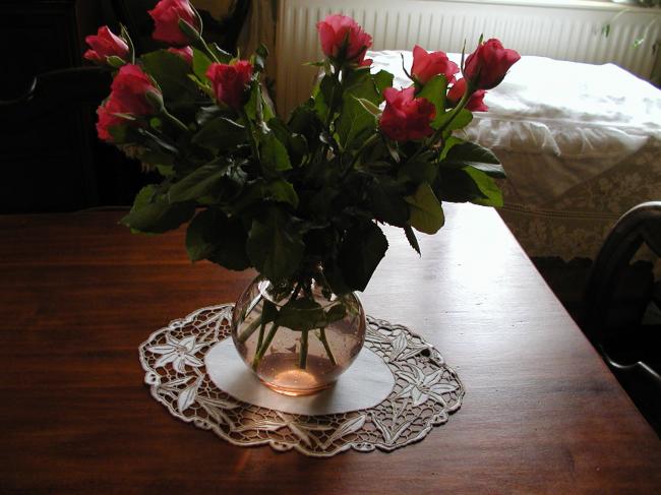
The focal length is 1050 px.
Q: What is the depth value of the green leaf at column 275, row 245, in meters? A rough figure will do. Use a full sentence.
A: The green leaf at column 275, row 245 is at a depth of 0.91 meters.
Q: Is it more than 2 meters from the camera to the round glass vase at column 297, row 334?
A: No.
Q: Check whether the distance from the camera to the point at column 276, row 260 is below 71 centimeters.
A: No.
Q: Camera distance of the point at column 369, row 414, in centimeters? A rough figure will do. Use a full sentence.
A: The estimated depth of the point at column 369, row 414 from the camera is 105 centimeters.
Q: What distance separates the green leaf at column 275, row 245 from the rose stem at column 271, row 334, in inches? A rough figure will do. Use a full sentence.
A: From the green leaf at column 275, row 245 to the rose stem at column 271, row 334 it is 6 inches.
